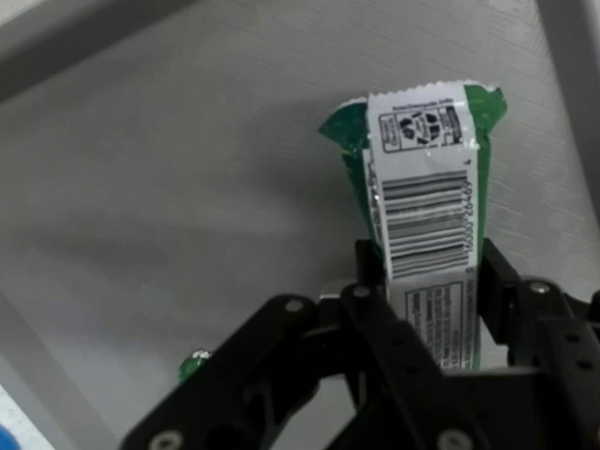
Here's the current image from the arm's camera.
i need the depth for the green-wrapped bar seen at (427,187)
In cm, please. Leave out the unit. 13.0
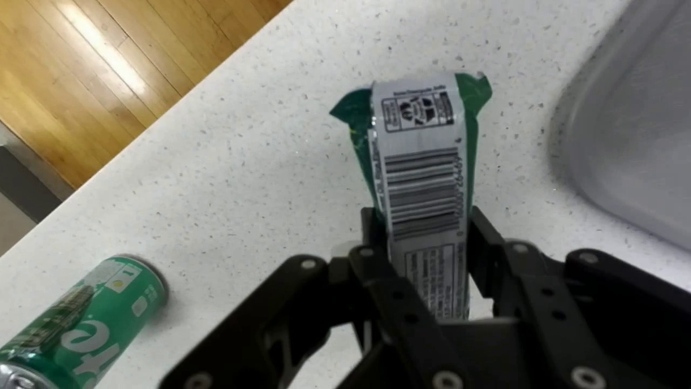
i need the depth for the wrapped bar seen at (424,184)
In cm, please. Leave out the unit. 13.7
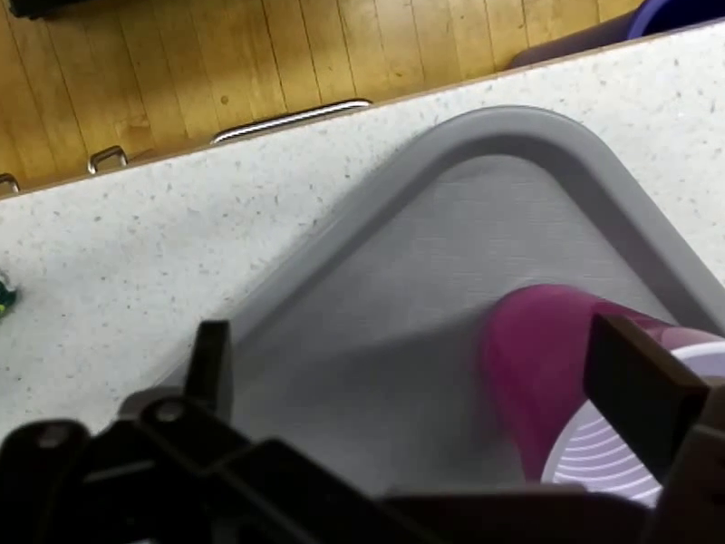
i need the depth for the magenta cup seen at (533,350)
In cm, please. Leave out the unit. 24.6
